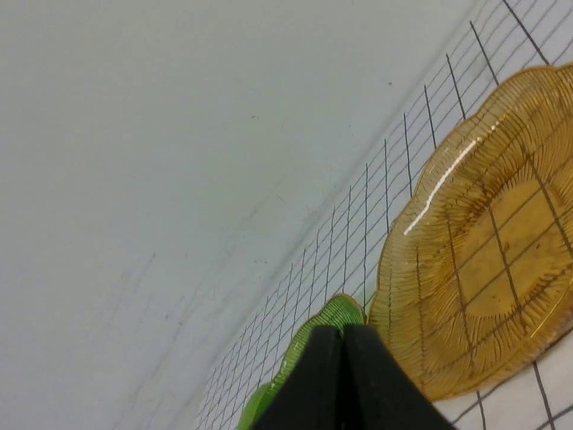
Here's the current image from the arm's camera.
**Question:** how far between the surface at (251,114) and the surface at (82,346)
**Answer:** Approx. 60.9 centimeters

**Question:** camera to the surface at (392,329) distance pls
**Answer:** Approx. 46.0 centimeters

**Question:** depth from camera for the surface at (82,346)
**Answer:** Approx. 111.0 centimeters

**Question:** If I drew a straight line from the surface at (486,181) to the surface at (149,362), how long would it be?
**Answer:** Approx. 88.0 centimeters

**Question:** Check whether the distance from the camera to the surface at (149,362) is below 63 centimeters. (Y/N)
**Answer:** N

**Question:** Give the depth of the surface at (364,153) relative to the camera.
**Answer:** Approx. 85.7 centimeters

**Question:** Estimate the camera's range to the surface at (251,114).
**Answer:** Approx. 83.8 centimeters

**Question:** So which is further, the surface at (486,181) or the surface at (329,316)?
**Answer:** The surface at (329,316)

